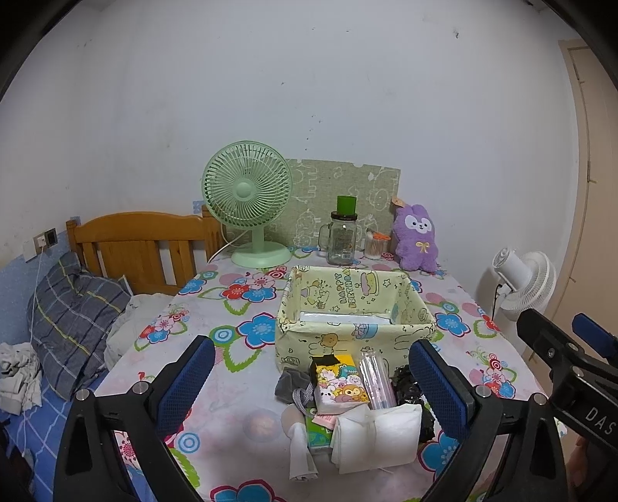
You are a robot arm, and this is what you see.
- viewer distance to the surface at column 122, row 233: 75.6 cm.
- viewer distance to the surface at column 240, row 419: 21.8 cm.
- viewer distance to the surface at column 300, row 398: 21.8 cm.
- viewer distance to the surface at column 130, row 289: 83.6 cm.
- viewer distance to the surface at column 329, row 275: 39.6 cm.
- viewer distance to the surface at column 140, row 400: 5.1 cm.
